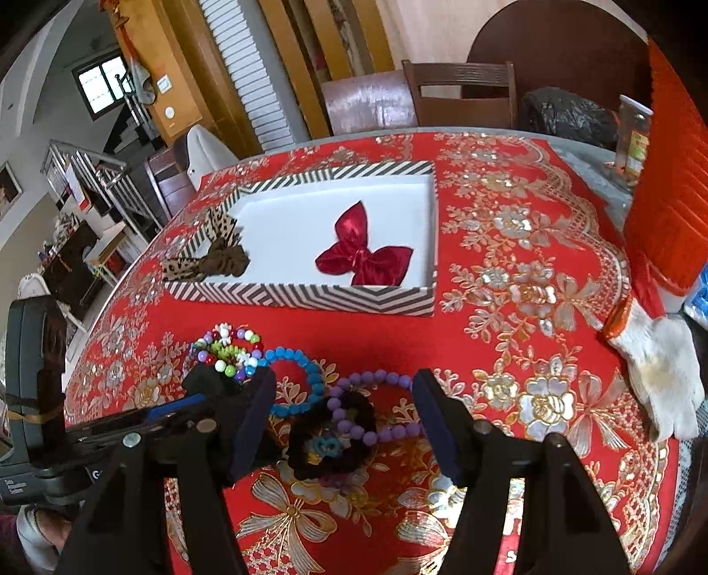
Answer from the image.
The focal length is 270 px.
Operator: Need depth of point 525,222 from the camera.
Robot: 25.3 centimeters.
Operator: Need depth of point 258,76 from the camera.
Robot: 82.2 centimeters.
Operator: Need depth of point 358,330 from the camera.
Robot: 22.5 centimeters.
